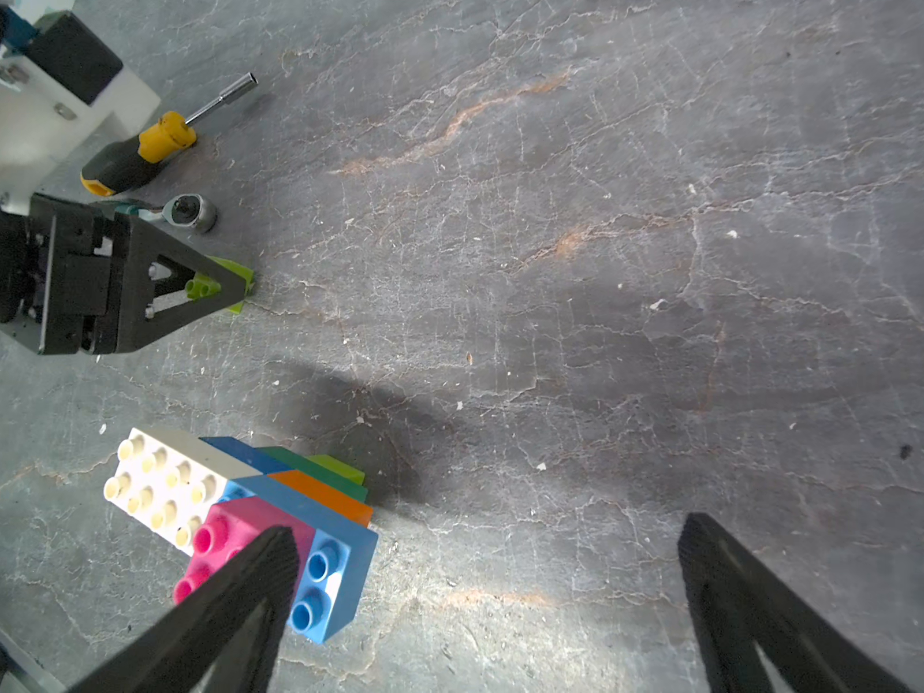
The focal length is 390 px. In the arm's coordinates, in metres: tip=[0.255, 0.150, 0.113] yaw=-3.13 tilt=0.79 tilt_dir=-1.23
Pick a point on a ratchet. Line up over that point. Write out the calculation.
Ratchet: pixel (192, 210)
Spot straight below the gripper: (549, 506)
Offset right in the picture ≈ -0.268 m
Offset up in the picture ≈ 0.193 m
Picture right, in the arm's axes = (cos(yaw), sin(yaw)) = (cos(-3.13), sin(-3.13)) = (-1.000, -0.012)
Picture up, in the arm's axes = (-sin(yaw), cos(yaw)) = (0.012, -1.000)
Move = offset right · picture right + offset up · picture up = -0.268 · (-1.000, -0.012) + 0.193 · (0.012, -1.000) = (0.270, -0.190) m
Goal = tip + move = (0.255, 0.150) + (0.270, -0.190) = (0.525, -0.040) m
Distance to move = √(0.270² + (-0.190)²) = 0.330 m
Already lined up (within 0.02 m)? 0.330 ≥ 0.02, so no
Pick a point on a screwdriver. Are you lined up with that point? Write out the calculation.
Screwdriver: pixel (138, 151)
Spot straight below the gripper: (549, 506)
Offset right in the picture ≈ -0.339 m
Offset up in the picture ≈ 0.257 m
Picture right, in the arm's axes = (cos(yaw), sin(yaw)) = (cos(-3.13), sin(-3.13)) = (-1.000, -0.012)
Picture up, in the arm's axes = (-sin(yaw), cos(yaw)) = (0.012, -1.000)
Move = offset right · picture right + offset up · picture up = -0.339 · (-1.000, -0.012) + 0.257 · (0.012, -1.000) = (0.342, -0.253) m
Goal = tip + move = (0.255, 0.150) + (0.342, -0.253) = (0.597, -0.103) m
Distance to move = √(0.342² + (-0.253)²) = 0.425 m
Lined up (within 0.02 m)? 0.425 ≥ 0.02, so no
